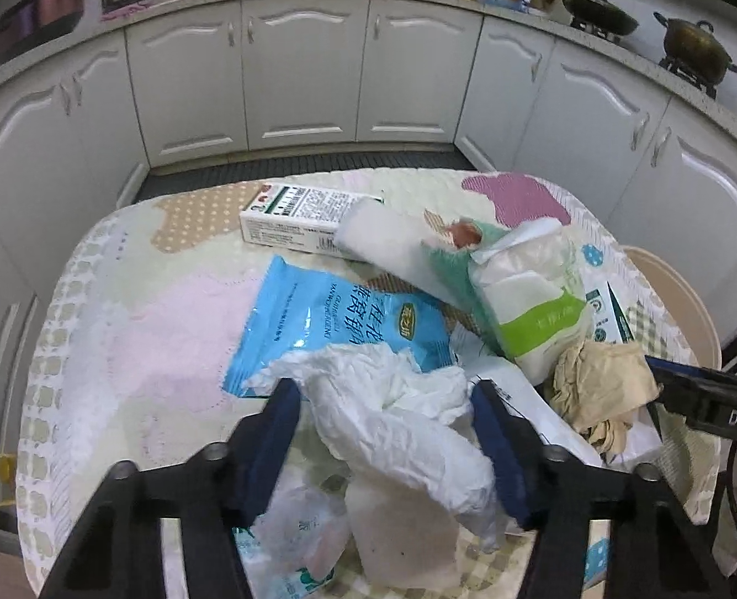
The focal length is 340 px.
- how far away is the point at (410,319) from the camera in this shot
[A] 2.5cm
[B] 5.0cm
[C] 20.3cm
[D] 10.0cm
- [C] 20.3cm
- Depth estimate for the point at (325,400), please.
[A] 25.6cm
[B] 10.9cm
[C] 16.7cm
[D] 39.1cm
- [B] 10.9cm
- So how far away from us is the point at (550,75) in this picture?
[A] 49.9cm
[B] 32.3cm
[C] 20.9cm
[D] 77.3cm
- [D] 77.3cm
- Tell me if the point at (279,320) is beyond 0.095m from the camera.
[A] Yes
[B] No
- [A] Yes
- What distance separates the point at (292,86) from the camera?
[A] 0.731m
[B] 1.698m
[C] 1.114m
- [C] 1.114m
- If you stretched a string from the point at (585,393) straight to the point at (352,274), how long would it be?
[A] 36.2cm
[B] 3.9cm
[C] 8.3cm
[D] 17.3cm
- [D] 17.3cm
